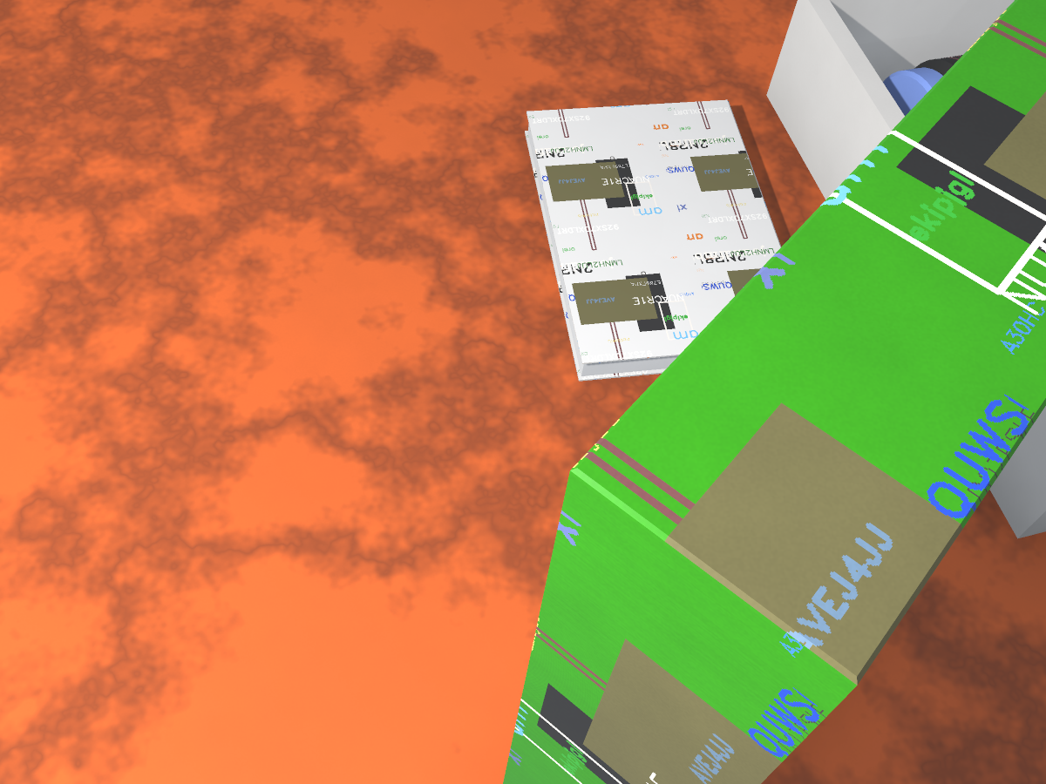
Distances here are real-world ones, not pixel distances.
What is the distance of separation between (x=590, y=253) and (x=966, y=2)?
0.887 ft

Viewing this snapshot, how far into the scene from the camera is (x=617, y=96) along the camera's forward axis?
0.658 m

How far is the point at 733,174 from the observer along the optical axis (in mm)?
607

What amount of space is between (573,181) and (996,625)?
0.984ft

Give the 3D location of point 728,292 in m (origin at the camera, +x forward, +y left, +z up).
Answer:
(0.562, -0.103, 0.050)

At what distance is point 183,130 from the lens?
0.619 metres

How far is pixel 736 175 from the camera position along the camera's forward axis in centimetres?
60.7

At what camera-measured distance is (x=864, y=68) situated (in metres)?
0.572

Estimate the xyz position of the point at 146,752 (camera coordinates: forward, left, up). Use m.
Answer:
(0.436, 0.147, -0.140)

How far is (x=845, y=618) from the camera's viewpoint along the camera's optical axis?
176 millimetres

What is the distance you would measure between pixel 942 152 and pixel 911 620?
305 mm

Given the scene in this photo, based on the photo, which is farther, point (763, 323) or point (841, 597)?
point (763, 323)

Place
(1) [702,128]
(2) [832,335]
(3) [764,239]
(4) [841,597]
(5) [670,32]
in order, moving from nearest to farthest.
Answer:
(4) [841,597] → (2) [832,335] → (3) [764,239] → (1) [702,128] → (5) [670,32]

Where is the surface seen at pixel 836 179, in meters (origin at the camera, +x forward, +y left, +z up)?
(0.608, -0.170, 0.116)

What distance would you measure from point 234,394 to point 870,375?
15.02 inches

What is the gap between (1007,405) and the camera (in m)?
0.201

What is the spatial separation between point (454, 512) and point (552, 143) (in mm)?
224

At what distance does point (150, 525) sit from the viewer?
1.601 ft

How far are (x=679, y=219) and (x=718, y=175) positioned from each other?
4.1cm

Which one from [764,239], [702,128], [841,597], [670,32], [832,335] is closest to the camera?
[841,597]

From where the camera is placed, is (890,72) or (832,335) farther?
(890,72)

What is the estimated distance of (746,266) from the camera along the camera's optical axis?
0.572 metres
